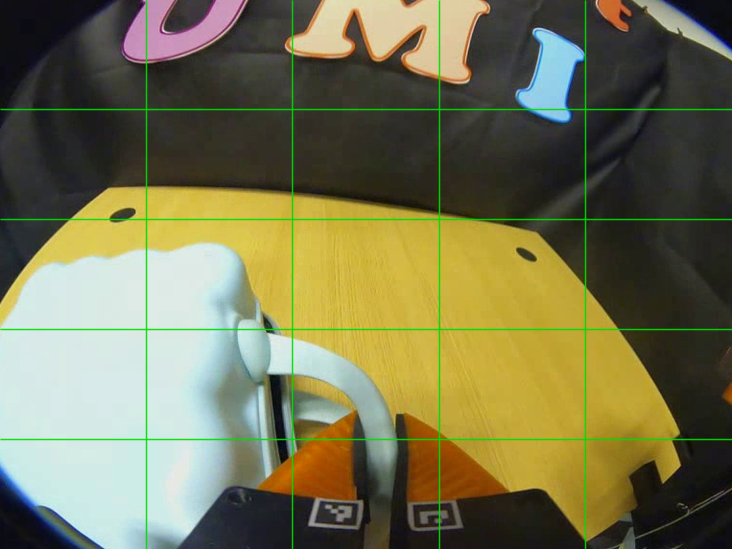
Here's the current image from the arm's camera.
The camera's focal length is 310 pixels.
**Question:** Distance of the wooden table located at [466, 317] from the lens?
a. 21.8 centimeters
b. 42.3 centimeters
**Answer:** b

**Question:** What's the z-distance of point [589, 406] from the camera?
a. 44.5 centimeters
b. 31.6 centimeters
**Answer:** b

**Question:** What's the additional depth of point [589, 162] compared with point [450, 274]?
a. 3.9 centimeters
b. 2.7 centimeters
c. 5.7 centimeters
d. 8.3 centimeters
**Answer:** d

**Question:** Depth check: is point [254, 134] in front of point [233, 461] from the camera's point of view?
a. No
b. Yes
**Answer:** a

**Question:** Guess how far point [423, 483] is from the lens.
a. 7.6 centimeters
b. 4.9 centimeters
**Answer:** a

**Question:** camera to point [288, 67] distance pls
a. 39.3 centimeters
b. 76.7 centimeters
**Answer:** a

